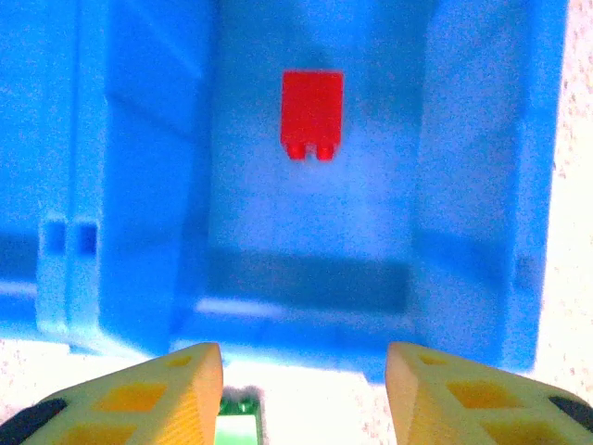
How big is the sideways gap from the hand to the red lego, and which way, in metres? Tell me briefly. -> Estimate: 0.005 metres to the right.
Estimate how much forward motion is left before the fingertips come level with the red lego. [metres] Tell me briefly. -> Around 0.126 metres forward.
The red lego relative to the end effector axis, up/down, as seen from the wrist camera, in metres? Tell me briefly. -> Around 0.052 metres up, I think.
